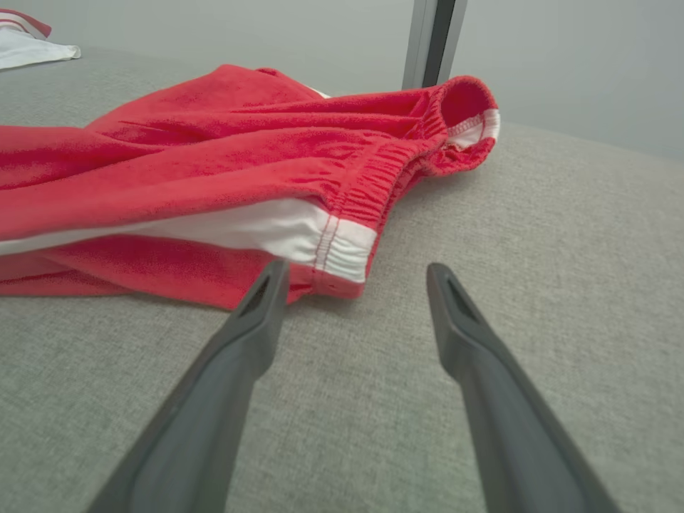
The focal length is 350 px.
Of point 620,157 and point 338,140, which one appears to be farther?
point 620,157

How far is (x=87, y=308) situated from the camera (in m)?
0.144

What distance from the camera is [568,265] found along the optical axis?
16.9 centimetres

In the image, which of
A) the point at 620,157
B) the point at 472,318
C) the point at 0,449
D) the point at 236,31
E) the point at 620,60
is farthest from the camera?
the point at 236,31

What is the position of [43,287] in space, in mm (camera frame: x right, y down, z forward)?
(-122, 13, 146)

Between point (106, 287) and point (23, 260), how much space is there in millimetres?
32

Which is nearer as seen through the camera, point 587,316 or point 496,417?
point 496,417

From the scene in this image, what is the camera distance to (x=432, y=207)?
7.71 inches

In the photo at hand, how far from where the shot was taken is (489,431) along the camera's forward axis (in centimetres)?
6.5

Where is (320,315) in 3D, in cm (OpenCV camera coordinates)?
(-0.9, 2.4, 14.4)

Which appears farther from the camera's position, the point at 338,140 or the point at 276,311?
the point at 338,140

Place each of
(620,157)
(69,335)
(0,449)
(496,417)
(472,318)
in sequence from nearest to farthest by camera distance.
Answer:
(496,417) → (472,318) → (0,449) → (69,335) → (620,157)

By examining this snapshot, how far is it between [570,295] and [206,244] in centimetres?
16.0

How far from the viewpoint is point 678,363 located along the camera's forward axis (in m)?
0.132

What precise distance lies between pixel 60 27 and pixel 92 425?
101.0 cm

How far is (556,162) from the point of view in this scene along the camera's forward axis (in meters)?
0.250

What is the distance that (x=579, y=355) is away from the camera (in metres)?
0.134

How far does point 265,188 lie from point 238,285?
44mm

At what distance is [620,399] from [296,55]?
683 mm

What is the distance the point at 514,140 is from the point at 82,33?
3.074 ft

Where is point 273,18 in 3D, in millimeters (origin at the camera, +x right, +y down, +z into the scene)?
(-119, -414, 601)

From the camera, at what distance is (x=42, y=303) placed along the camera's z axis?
14.5 centimetres

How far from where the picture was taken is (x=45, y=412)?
0.385ft
